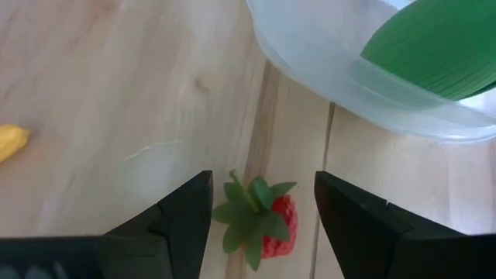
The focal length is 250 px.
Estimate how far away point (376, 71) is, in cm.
10.2
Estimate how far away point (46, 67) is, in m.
0.127
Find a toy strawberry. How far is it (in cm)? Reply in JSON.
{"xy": [257, 212], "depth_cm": 10.7}
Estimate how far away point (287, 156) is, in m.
0.141
